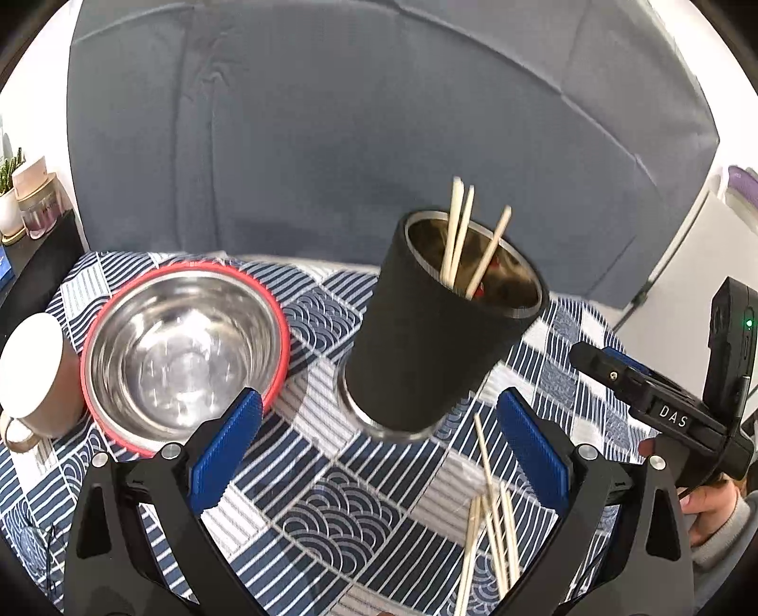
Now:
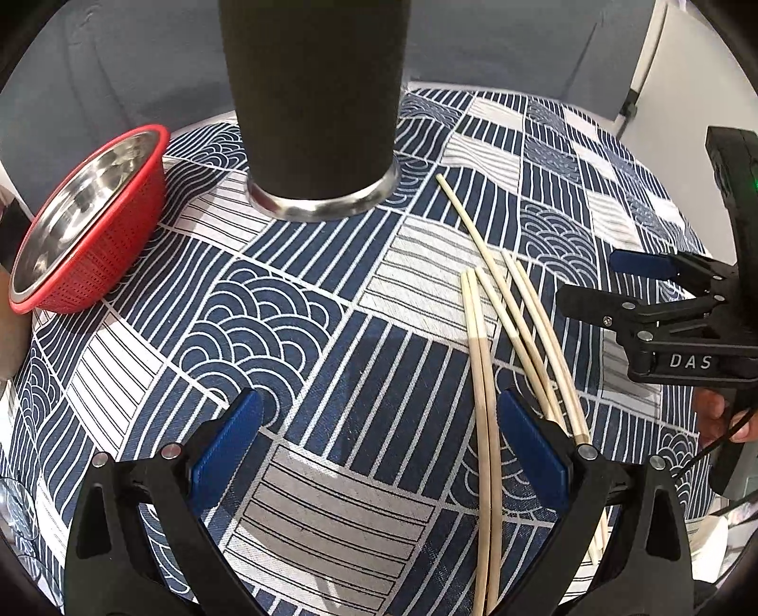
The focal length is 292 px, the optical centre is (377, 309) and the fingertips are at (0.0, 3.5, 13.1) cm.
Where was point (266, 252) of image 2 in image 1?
[354, 463]
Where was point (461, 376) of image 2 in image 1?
[457, 559]
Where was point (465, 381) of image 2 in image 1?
[458, 561]
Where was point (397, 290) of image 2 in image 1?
[433, 506]
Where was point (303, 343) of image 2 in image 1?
[375, 533]
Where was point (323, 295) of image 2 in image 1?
[391, 505]
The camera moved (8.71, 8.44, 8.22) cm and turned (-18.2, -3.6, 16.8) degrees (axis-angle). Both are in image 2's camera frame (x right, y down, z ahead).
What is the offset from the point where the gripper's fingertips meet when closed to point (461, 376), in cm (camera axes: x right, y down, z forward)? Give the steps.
Match in image 1: (457, 559)
Lens distortion: too large to triangulate
Estimated depth ≈ 13.3 cm
Right of the camera ≈ 4.0 cm
Down from the camera ≈ 3.2 cm
From the fingertips = (right, down, depth) - fingertips = (4.0, 3.2, 13.3) - (0.0, 3.5, 13.1) = (4.0, -0.3, 0.2) cm
Would the fingertips close on that exact spot? maybe
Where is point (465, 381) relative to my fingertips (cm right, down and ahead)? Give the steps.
Match in image 1: (458, 561)
Lens distortion: too large to triangulate
Estimated depth ≈ 13.2 cm
Right of the camera ≈ 4.2 cm
Down from the camera ≈ 3.5 cm
From the fingertips = (right, down, depth) - fingertips = (4.2, 3.5, 13.2) - (0.0, 3.5, 13.1) = (4.2, 0.0, 0.1) cm
Would the fingertips close on that exact spot? maybe
